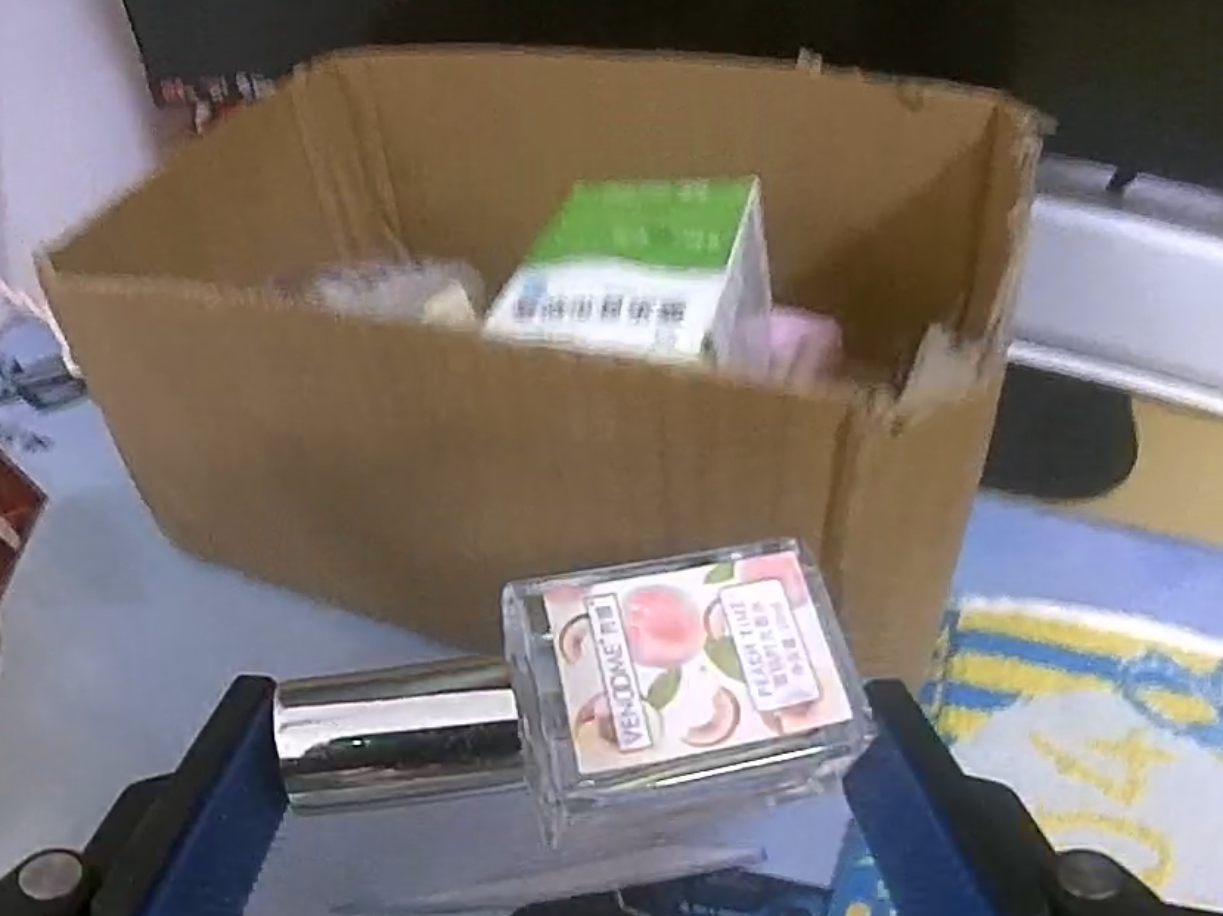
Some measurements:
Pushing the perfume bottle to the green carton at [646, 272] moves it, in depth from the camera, farther
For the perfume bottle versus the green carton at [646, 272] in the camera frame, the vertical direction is down.
